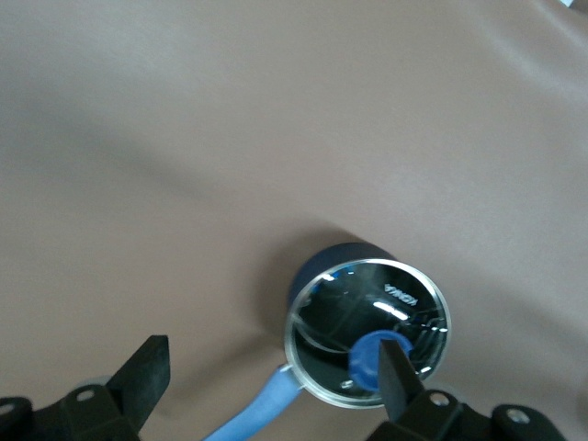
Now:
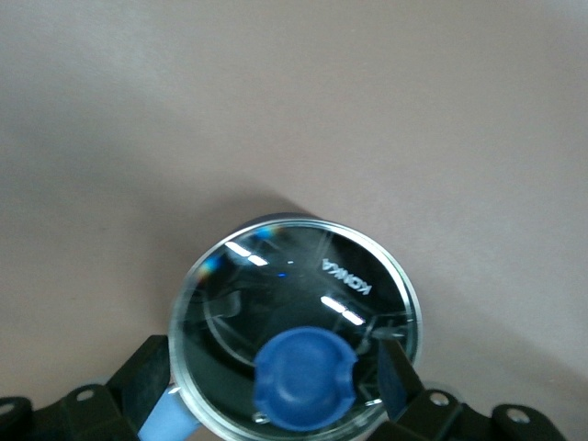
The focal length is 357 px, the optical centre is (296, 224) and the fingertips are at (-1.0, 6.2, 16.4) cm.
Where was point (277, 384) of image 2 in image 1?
[363, 364]
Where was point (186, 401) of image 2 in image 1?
[295, 374]
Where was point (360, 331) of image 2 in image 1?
[406, 323]
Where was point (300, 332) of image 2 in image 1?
[375, 334]
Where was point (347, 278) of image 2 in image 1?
[401, 296]
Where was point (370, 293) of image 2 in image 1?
[417, 304]
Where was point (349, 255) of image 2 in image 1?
[402, 280]
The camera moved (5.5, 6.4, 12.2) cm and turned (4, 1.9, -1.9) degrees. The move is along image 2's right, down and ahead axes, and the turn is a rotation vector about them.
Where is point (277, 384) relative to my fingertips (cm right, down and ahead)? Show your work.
Same point in image 1: (363, 364)
Lens distortion: small
Corrected for the turn = (363, 364) rotated by (-4, -1.9, 1.9) degrees = (347, 395)
Disparity in x = 347 - 277 = 70 px
Pixels from centre = 347 - 296 = 51 px
Depth = (focal length × move right - pixels from centre × move ahead) / disparity = (357 × 5.5 - 51 × 12.2) / 70 = (1963.5 - 622.2) / 70 = 1341.3 / 70 = 19.2 cm
Right of the camera = (x - centre x) × depth / focal length = (277 - 296) × 19.2 / 357 = -1.0 cm
Down from the camera = (y - centre y) × depth / focal length = (384 - 224) × 19.2 / 357 = 8.6 cm
Offset = (right, down, depth) - fingertips = (-1.0, 8.6, 19.2) - (-1.0, 6.2, 16.4) = (0.0, 2.4, 2.8) cm
Is that point where the fingertips would close? no
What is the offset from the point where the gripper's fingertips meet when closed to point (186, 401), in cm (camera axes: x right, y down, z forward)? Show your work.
Same point in image 1: (295, 374)
Lens distortion: small
Corrected for the turn = (295, 374) rotated by (-4, -1.9, 1.9) degrees = (277, 404)
Disparity in x = 277 - 186 = 91 px
Pixels from centre = 277 - 296 = -19 px
Depth = (focal length × move right - pixels from centre × move ahead) / disparity = (357 × 5.5 - (-19) × 12.2) / 91 = (1963.5 - (-231.8)) / 91 = 2195.3 / 91 = 24.1 cm
Right of the camera ≈ -7.5 cm
Down from the camera ≈ 12.1 cm
Offset = (right, down, depth) - fingertips = (-7.5, 12.1, 24.1) - (-1.0, 6.2, 16.4) = (-6.5, 5.9, 7.7) cm
Is that point where the fingertips would close? no
